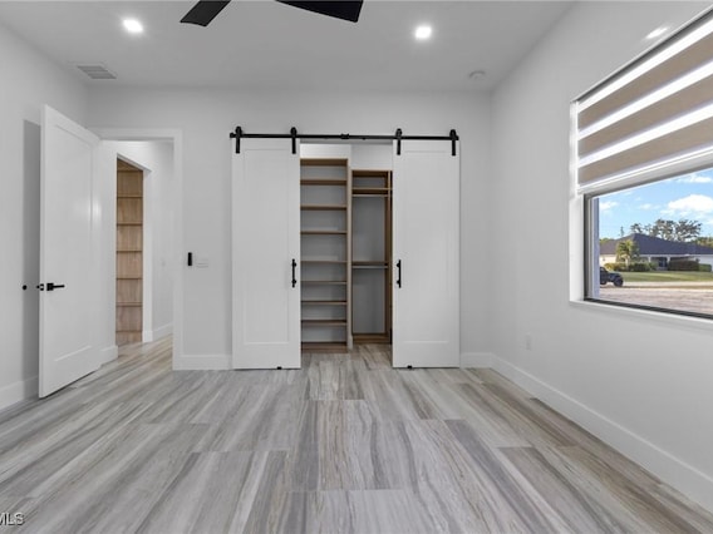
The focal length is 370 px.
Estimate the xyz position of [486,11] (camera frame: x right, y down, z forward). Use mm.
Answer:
(912, -1805, 2633)

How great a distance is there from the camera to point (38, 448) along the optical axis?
79.6 inches

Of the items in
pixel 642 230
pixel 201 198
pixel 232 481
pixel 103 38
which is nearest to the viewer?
pixel 232 481

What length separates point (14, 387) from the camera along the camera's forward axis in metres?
2.69

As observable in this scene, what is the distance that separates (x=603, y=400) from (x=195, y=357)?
3.38 metres

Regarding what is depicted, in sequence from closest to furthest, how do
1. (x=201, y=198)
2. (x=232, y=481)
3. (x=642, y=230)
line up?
(x=232, y=481)
(x=642, y=230)
(x=201, y=198)

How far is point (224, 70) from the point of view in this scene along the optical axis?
10.9ft

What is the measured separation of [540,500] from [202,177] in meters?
3.66

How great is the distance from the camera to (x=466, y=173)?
3.87 meters

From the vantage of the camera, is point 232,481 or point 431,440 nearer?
point 232,481

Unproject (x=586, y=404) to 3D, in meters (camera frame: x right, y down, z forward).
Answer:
(1.47, 0.88, 2.42)

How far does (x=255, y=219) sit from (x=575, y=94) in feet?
9.26

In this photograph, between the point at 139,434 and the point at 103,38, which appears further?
the point at 103,38

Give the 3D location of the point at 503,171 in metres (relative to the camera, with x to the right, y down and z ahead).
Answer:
(1.41, -0.92, 3.60)

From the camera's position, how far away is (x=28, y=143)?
9.33 feet

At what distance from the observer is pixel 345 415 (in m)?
2.55

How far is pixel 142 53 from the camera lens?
3009mm

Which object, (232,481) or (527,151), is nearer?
(232,481)

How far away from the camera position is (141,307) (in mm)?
4934

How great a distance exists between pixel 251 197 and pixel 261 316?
1.21 metres

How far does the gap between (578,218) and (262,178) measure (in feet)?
9.04

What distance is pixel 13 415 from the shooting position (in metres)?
2.45

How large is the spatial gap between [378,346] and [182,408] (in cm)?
258
